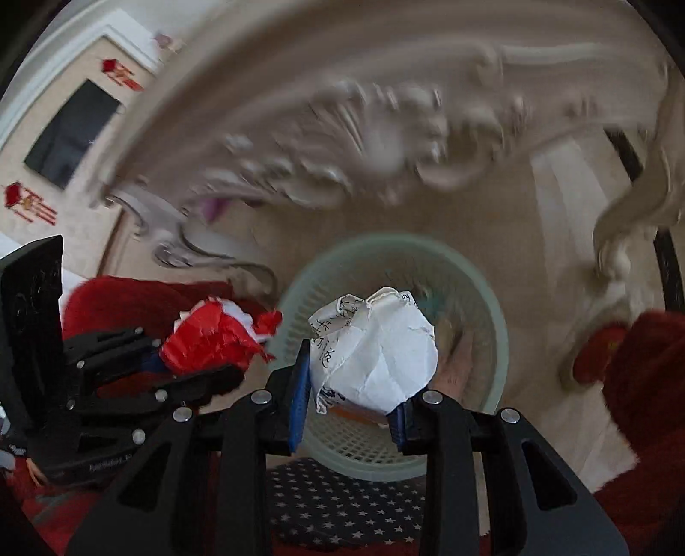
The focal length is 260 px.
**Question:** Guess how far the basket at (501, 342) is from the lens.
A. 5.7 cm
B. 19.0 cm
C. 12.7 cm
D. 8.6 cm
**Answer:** B. 19.0 cm

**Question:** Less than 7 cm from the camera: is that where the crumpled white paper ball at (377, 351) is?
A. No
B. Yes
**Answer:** A. No

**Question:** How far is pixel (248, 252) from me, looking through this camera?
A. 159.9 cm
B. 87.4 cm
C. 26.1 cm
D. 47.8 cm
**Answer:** D. 47.8 cm

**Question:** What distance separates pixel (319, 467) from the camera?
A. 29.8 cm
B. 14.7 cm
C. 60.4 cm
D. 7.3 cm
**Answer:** A. 29.8 cm

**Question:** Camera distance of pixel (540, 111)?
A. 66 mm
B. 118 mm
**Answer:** B. 118 mm

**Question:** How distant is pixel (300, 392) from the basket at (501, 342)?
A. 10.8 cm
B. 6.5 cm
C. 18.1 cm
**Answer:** C. 18.1 cm

